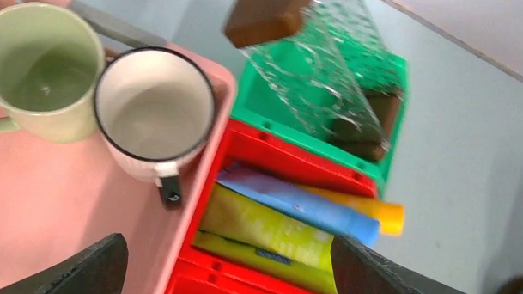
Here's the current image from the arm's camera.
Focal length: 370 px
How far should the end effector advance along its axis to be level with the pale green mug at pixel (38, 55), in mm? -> about 223 mm
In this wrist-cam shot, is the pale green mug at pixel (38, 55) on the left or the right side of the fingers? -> left
